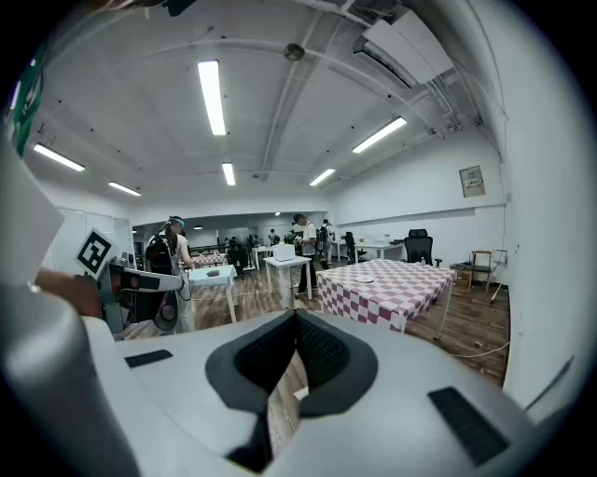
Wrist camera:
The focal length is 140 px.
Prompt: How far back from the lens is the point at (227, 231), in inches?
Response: It's about 218.3 inches away.

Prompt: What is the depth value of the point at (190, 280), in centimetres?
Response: 143.9 centimetres from the camera.

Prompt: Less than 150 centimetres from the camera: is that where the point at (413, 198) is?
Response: No.

